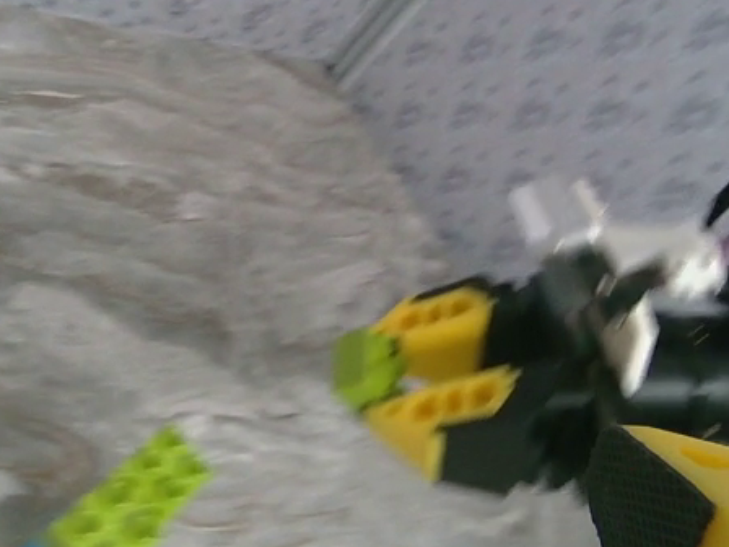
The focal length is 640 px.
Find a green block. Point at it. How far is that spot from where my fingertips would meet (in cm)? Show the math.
Where the fingertips would meet: at (282, 461), depth: about 9.3 cm
Green block: at (114, 525), depth: about 23.8 cm
Forward = object depth - fingertip depth = 23.8 - 9.3 = 14.5 cm
Right of the fingertips: about -6.1 cm
Down from the fingertips: about 7.9 cm
Straight-line distance = sqrt(forward^2 + right^2 + down^2) = sqrt(14.5^2 + (-6.1)^2 + 7.9^2) = 17.6 cm
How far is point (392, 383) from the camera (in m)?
0.28
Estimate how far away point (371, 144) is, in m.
0.86
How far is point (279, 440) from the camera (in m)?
0.47
